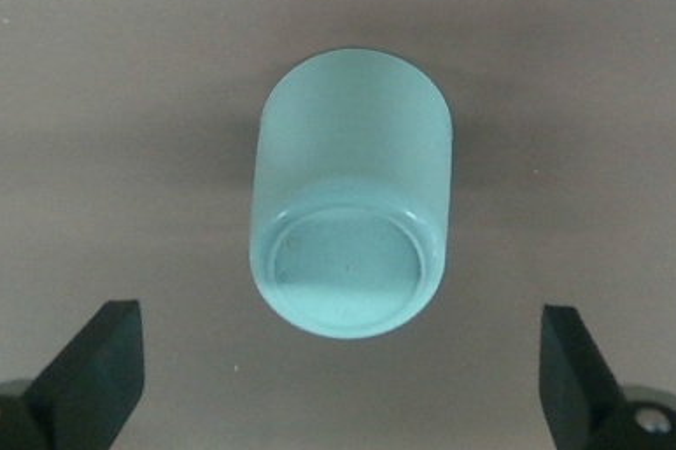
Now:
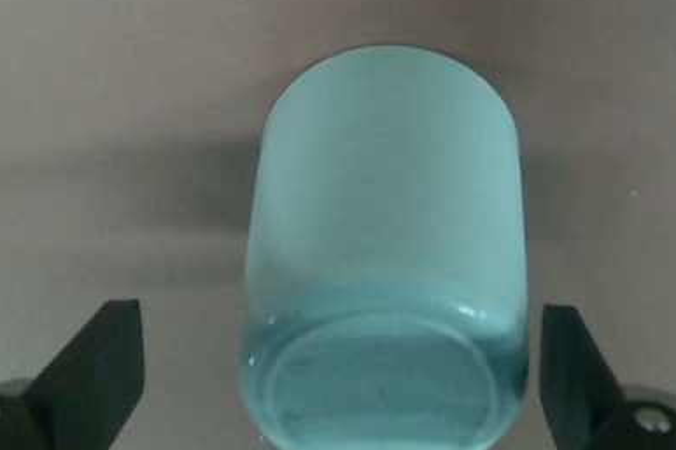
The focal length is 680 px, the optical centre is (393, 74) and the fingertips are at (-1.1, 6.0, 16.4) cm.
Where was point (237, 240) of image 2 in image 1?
[238, 194]
